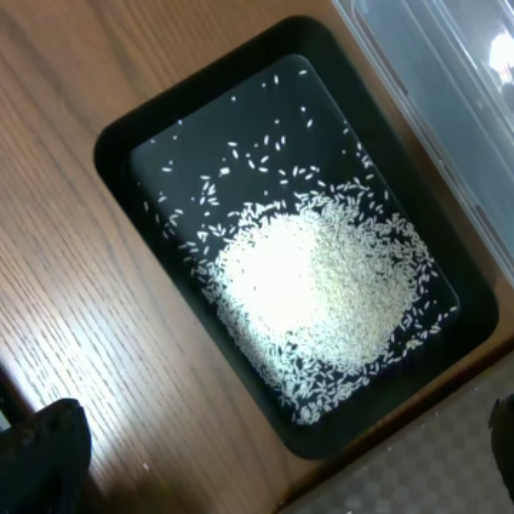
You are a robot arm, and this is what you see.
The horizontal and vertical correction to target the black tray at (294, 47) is 0.005 m right and 0.061 m up.
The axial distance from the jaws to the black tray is 0.314 m.
